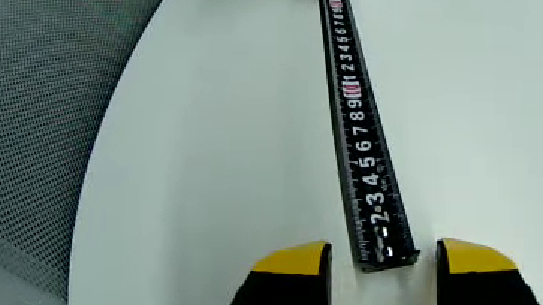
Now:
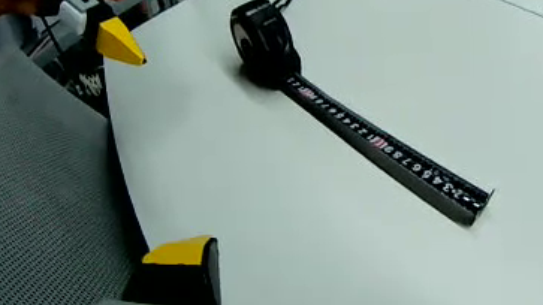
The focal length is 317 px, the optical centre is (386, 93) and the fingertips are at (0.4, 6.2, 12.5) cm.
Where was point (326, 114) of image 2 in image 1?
[331, 31]
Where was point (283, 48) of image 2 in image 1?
out of view
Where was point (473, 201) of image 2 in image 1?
[388, 245]
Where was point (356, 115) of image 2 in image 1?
[359, 49]
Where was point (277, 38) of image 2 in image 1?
out of view
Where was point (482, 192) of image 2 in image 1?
[410, 241]
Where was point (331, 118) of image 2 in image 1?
[330, 38]
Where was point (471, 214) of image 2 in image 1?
[368, 258]
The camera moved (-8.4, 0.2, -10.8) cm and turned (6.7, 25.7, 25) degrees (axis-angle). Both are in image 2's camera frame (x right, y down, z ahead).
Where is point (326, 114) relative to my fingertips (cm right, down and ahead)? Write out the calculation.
In image 1: (331, 31)
Lens distortion: small
Corrected for the turn = (331, 31) rotated by (-6.7, -25.7, -25) degrees = (147, 129)
Disparity in x = 147 - 326 = -179 px
Pixels from centre = 147 - 386 = -239 px
Depth = (focal length * move right - pixels from centre * move ahead) / disparity = (317 * (-8.4) - (-239) * (-10.8)) / (-179) = (-2662.8 - 2581.2) / (-179) = -5244 / (-179) = 29.3 cm
Right of the camera = (x - centre x) * depth / focal length = (326 - 386) * 29.3 / 317 = -5.5 cm
Down from the camera = (y - centre y) * depth / focal length = (114 - 93) * 29.3 / 317 = 1.9 cm
Offset = (right, down, depth) - fingertips = (-5.5, 1.9, 29.3) - (0.4, 6.2, 12.5) = (-5.9, -4.3, 16.8) cm
Between the fingers? no
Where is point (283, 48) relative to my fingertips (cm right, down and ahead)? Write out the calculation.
In image 1: out of view, so can't triangulate
Depth ≈ 31.2 cm
Right of the camera ≈ -10.7 cm
Down from the camera ≈ -4.6 cm
Offset = (right, down, depth) - fingertips = (-10.7, -4.6, 31.2) - (0.4, 6.2, 12.5) = (-11.1, -10.8, 18.7) cm
Between the fingers? no
